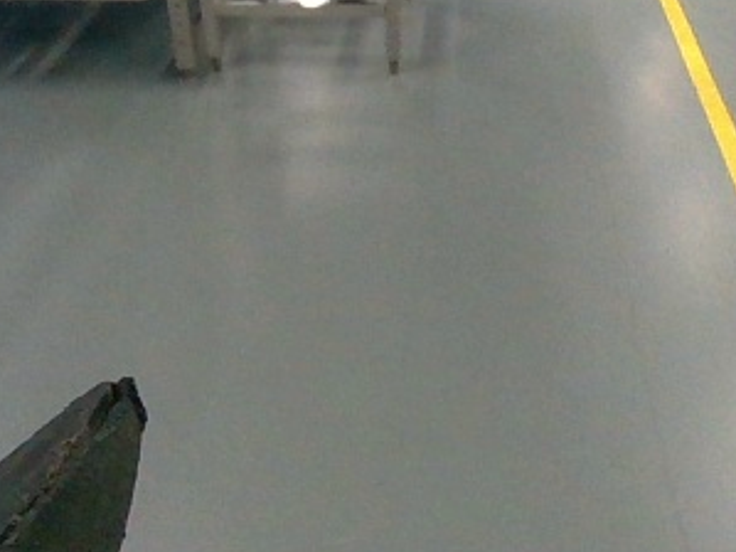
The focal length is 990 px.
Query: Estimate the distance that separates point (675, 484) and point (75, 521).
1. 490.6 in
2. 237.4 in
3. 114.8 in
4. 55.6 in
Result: 4
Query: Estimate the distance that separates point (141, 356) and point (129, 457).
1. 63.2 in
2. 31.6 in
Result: 1
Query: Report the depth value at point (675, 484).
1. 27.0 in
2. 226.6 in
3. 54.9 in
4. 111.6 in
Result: 3
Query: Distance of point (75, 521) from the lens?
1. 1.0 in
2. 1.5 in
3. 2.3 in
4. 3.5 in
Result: 4
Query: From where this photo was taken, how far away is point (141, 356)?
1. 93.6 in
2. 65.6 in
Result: 2
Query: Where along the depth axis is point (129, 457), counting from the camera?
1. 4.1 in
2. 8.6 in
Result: 1
